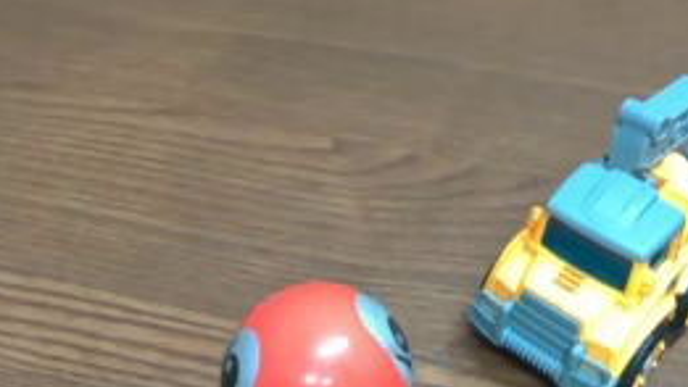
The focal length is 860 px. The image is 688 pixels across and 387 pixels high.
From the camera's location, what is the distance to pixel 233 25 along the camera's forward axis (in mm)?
493

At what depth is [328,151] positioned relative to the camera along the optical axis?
0.406 m

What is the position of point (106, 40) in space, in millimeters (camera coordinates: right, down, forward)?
(-129, -83, 470)

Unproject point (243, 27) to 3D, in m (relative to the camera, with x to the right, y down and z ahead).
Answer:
(-0.057, -0.095, 0.492)

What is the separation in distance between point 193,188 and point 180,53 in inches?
4.57

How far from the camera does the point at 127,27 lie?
0.482 meters

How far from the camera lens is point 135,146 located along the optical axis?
398 mm

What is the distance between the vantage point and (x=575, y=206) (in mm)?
281

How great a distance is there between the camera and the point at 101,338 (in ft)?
1.014

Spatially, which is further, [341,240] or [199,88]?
[199,88]

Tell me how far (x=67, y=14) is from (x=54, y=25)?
0.049 feet

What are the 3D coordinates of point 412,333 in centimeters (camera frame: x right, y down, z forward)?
(2.6, 5.2, 32.1)

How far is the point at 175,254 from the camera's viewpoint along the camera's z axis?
34.5 centimetres

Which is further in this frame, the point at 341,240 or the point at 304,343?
the point at 341,240

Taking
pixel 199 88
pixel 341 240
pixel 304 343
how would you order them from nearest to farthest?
pixel 304 343 < pixel 341 240 < pixel 199 88

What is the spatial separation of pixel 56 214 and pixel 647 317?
9.26 inches

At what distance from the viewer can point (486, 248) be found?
36.0cm

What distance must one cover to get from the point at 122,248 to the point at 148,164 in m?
0.055

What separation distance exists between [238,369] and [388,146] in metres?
0.189

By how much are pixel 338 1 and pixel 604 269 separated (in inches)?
11.81

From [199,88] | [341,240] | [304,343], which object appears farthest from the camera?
[199,88]

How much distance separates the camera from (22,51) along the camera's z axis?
457 mm
